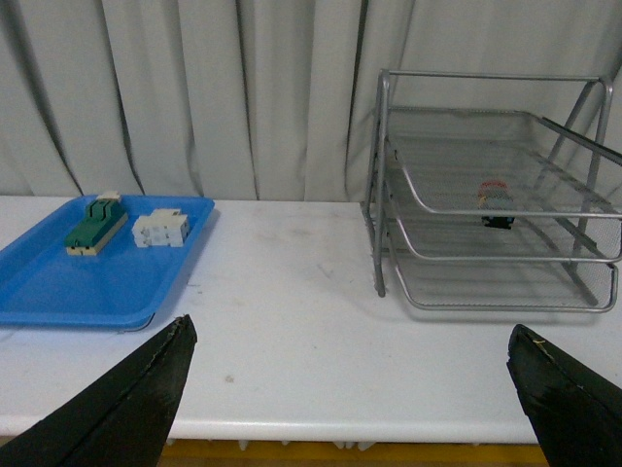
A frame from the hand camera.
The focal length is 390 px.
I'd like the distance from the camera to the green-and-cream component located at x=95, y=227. 628 mm
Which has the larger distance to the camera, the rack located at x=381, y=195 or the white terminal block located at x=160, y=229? the white terminal block
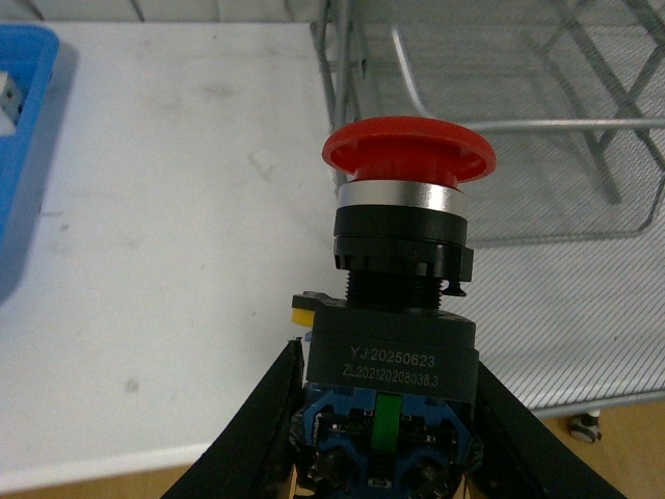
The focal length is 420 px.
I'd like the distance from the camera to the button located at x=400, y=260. 75 mm
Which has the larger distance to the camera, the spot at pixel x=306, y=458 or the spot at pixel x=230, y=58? the spot at pixel x=230, y=58
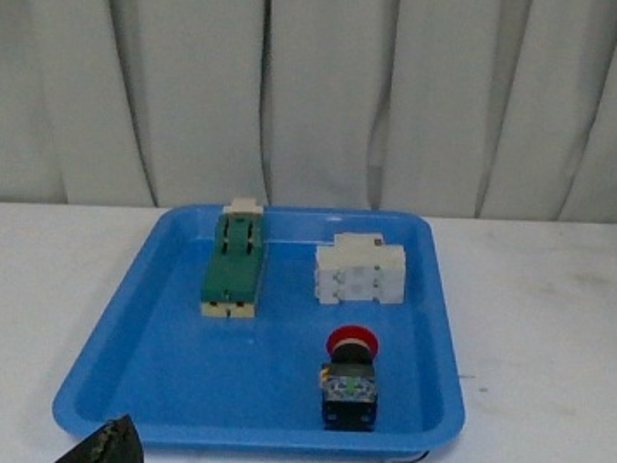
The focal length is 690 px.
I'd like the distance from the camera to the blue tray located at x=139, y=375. 509 mm
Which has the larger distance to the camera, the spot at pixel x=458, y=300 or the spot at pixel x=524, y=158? the spot at pixel x=524, y=158
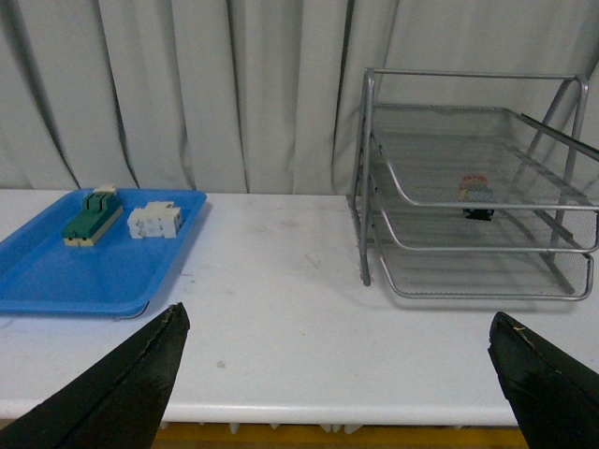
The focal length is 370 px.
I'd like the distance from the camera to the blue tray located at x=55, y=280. 520 mm
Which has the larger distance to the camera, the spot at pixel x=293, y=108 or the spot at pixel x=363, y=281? the spot at pixel x=293, y=108
